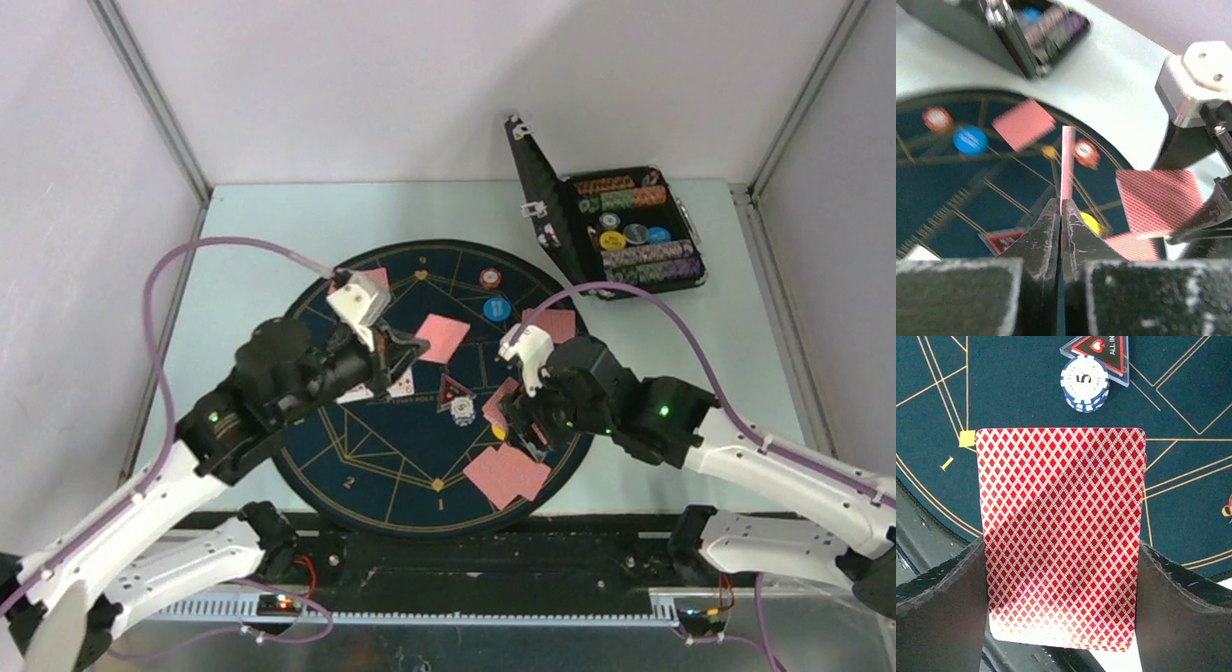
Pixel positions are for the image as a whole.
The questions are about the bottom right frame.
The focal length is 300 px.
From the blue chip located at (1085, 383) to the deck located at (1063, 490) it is 17.2 cm.
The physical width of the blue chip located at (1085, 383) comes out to 3.9 cm.
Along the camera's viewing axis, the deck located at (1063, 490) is 11.4 cm out.
